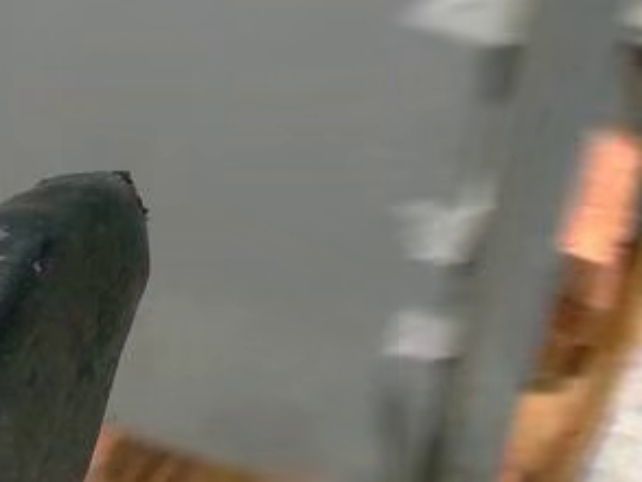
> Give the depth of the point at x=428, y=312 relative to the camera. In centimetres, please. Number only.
46.8
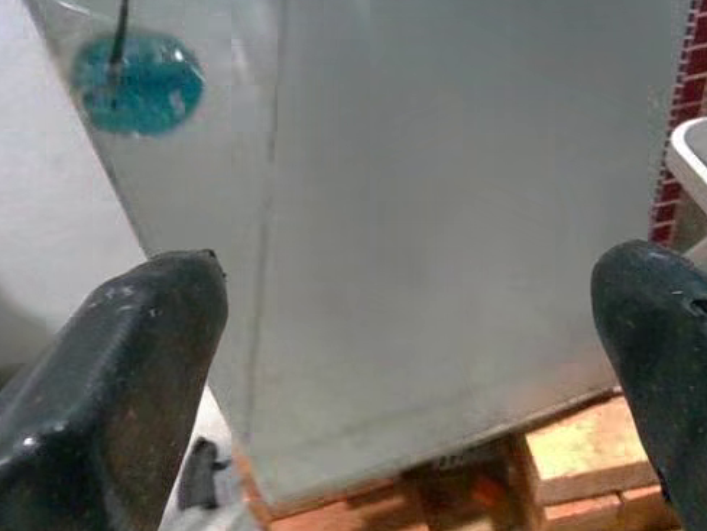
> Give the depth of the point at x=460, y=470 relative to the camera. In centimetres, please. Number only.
88.3
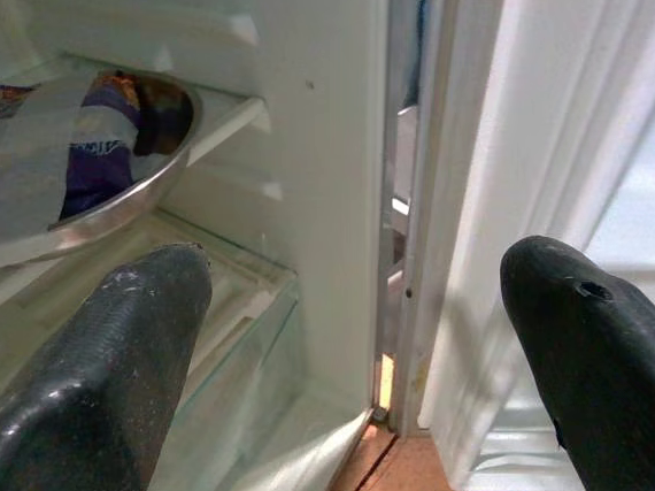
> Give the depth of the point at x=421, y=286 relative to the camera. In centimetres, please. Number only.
37.6
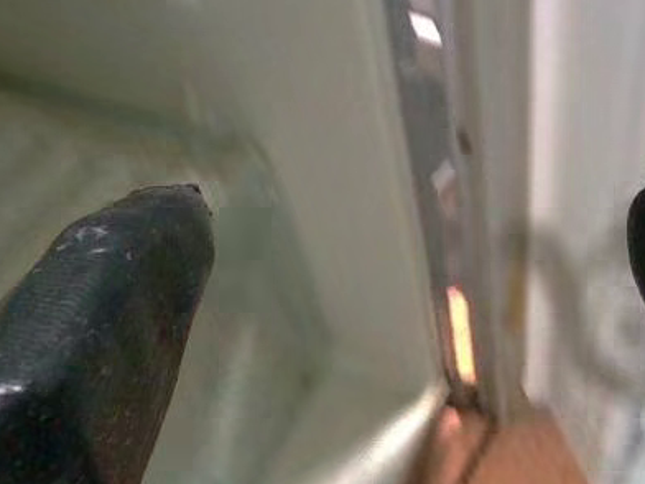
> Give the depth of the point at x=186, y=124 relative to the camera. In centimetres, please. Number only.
33.8
